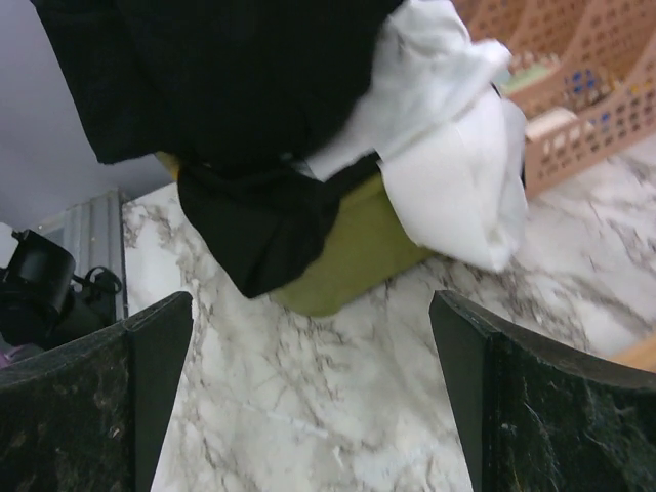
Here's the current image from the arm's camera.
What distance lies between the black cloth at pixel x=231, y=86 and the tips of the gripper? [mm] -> Approximately 155 mm.
